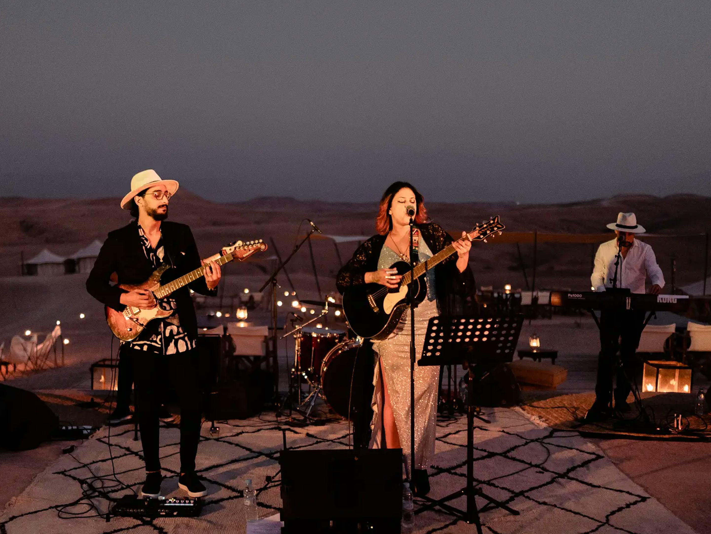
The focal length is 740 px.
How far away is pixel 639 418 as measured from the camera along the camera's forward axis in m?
6.90

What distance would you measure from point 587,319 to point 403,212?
1729 cm

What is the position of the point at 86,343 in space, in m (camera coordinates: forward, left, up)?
(15.23, 5.62, -1.60)

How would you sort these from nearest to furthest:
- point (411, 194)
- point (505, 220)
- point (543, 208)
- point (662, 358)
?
point (411, 194) → point (662, 358) → point (505, 220) → point (543, 208)

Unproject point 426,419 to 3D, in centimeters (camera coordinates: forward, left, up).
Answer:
(475, -46, -99)

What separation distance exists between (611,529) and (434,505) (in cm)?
105

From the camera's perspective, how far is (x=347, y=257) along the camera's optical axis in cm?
4202

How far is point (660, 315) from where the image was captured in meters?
13.0

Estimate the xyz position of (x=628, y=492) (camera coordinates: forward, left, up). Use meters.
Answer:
(5.01, -1.86, -1.53)

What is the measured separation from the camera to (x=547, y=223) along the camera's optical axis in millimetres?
62188

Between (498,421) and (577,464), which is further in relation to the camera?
(498,421)

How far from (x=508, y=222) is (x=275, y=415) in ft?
184

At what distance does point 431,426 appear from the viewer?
480 cm

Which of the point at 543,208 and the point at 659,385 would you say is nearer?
the point at 659,385

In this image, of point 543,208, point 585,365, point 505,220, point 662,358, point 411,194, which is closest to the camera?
point 411,194

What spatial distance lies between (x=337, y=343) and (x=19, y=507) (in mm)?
3077

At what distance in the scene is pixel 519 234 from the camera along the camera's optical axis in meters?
16.3

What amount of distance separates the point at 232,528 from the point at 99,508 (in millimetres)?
960

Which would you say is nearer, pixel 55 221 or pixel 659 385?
pixel 659 385

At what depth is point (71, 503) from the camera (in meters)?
4.72

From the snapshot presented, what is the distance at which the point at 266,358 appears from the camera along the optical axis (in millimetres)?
8921

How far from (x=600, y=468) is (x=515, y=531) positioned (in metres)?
1.64

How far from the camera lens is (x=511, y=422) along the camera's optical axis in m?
7.20
